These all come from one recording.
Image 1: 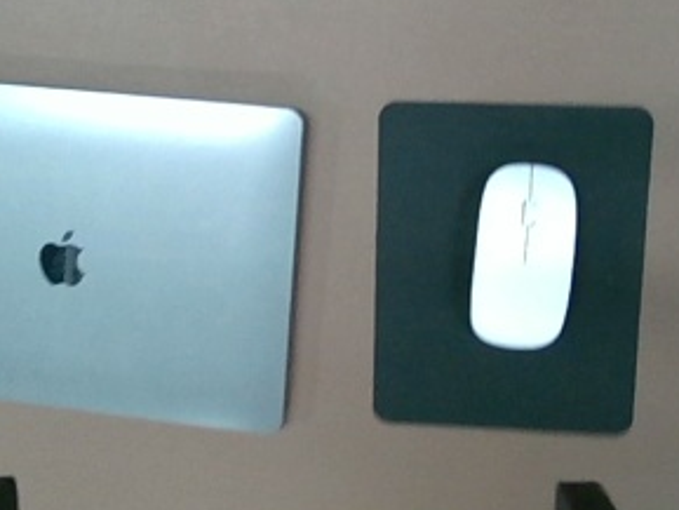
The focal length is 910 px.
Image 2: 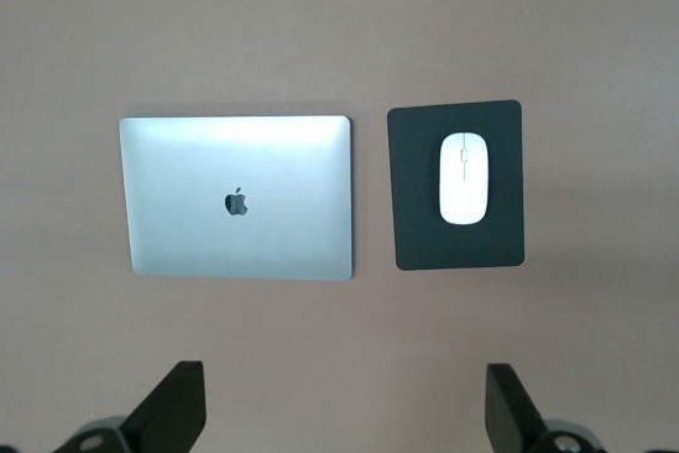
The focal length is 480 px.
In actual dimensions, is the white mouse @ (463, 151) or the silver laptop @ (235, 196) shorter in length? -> The white mouse
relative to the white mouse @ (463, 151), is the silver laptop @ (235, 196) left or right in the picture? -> Left
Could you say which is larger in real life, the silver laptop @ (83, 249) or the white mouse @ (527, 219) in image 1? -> The silver laptop
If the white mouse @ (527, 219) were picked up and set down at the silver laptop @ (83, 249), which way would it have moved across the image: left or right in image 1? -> Left
